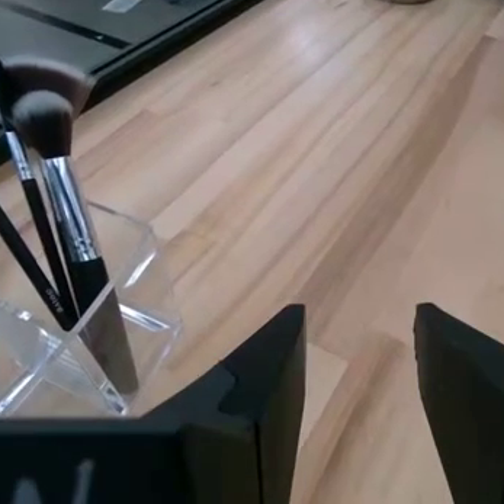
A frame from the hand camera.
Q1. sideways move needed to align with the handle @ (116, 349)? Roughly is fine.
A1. left: 10 centimeters

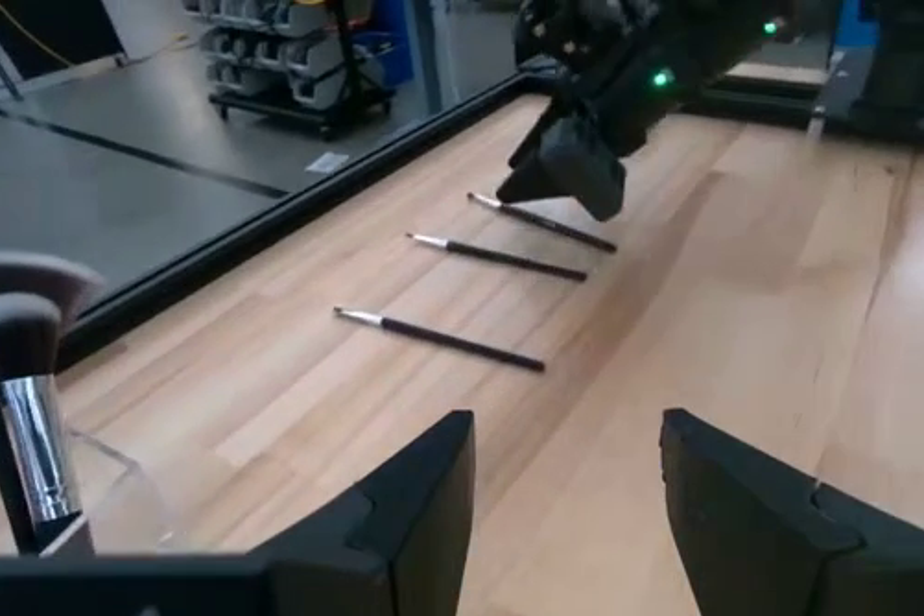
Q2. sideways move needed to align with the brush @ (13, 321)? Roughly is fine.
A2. left: 17 centimeters

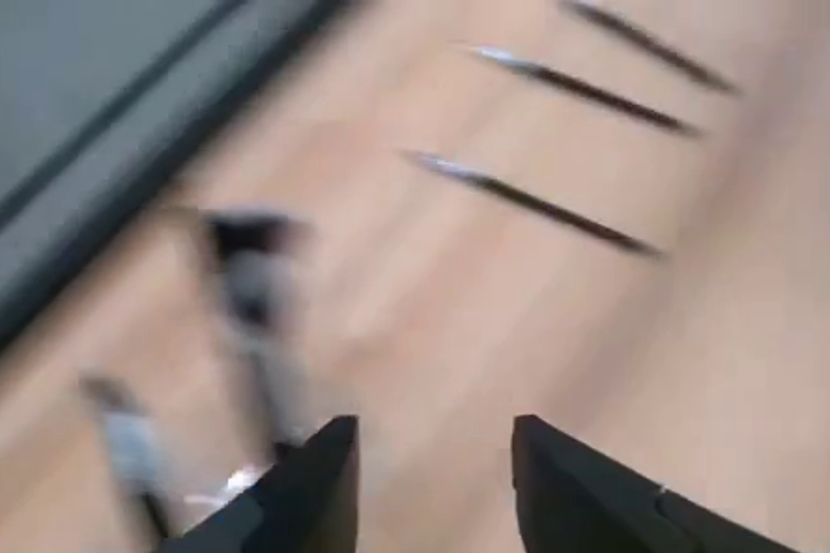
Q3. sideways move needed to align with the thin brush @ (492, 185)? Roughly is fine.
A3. right: 5 centimeters

